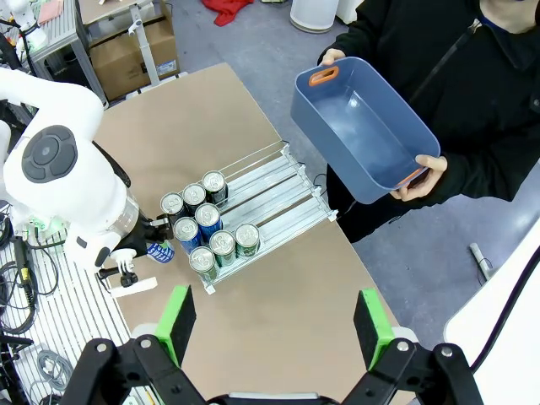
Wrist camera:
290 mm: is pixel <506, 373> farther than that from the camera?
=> Yes.
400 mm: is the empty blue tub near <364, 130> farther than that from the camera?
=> Yes.
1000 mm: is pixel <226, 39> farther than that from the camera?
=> Yes.
